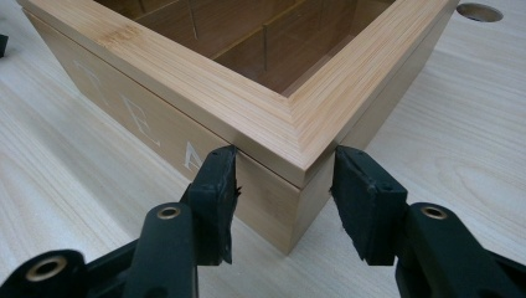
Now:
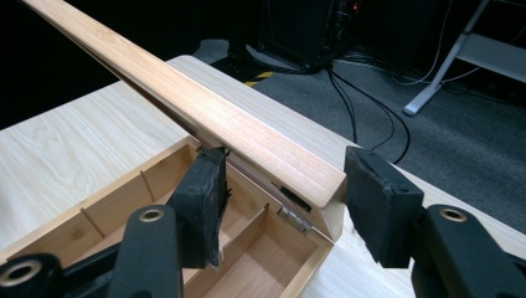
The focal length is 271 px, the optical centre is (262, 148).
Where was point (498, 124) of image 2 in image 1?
out of view
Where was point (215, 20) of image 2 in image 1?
out of view
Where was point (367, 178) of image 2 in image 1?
on the gripper
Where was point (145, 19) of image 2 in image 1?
out of view
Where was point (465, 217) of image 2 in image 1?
on the gripper
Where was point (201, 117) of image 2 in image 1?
moved
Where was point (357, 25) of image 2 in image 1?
out of view
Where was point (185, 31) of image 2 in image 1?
out of view
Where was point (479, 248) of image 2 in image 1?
on the gripper
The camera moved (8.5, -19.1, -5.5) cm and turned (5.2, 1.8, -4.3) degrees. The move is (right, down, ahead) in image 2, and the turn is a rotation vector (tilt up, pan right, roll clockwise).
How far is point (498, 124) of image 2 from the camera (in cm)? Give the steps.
In image 1: out of view, so can't triangulate
Estimated depth ≈ 149.3 cm
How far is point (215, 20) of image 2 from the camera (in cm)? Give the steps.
In image 1: out of view, so can't triangulate
Estimated depth ≈ 168.6 cm
